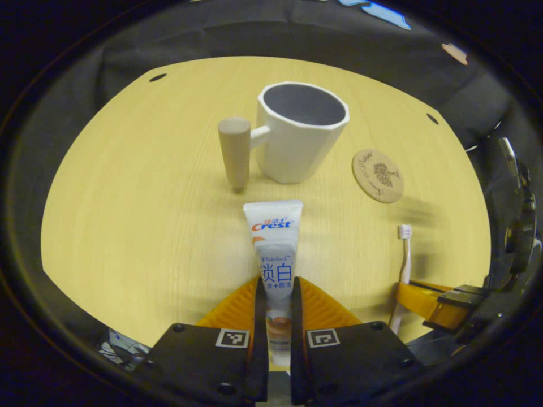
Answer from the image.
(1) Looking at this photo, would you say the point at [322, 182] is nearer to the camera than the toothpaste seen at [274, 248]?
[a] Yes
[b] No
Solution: [b]
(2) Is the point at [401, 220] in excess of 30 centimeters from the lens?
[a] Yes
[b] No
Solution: [b]
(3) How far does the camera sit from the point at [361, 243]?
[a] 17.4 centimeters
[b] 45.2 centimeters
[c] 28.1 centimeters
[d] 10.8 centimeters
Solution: [a]
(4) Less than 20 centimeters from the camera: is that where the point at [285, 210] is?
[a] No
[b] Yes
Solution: [b]
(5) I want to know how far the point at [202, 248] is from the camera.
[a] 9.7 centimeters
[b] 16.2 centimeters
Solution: [b]
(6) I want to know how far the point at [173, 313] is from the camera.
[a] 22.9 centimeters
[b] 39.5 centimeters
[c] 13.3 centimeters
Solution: [c]
